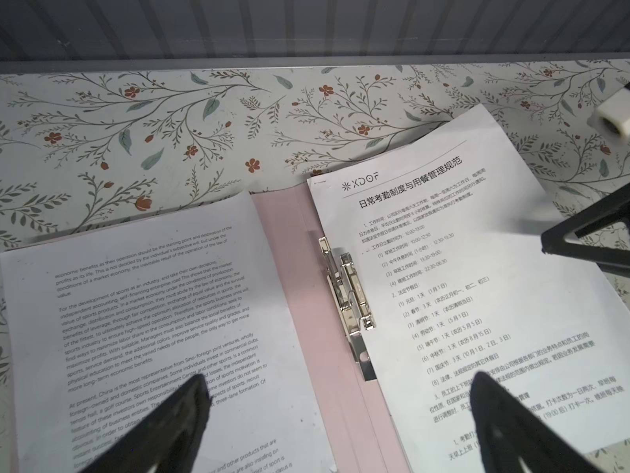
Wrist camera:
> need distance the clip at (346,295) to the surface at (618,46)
~69.4 centimetres
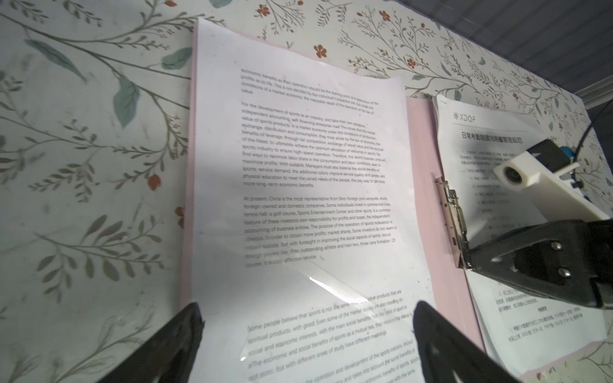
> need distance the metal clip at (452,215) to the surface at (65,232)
~32.5 centimetres
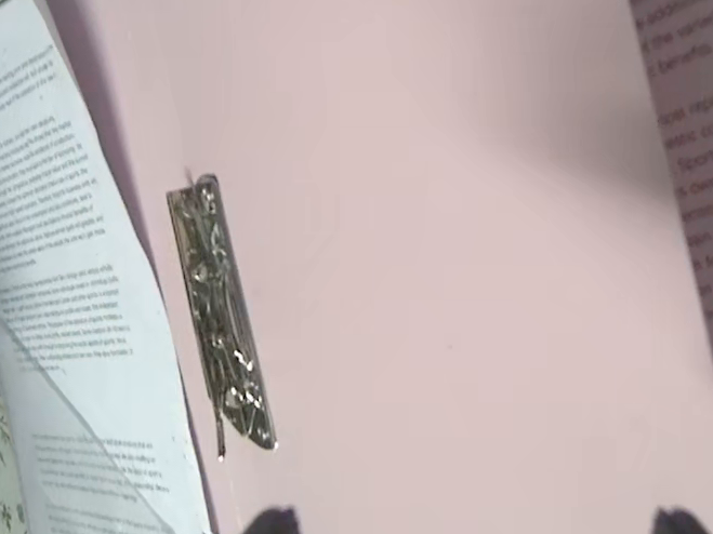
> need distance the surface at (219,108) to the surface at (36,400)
~25.9 centimetres
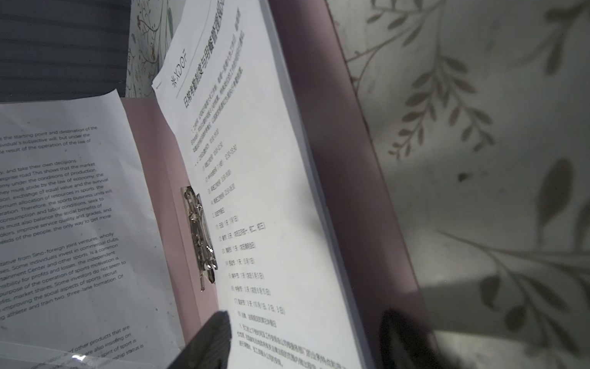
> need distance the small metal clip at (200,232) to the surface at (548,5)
~27.0 centimetres
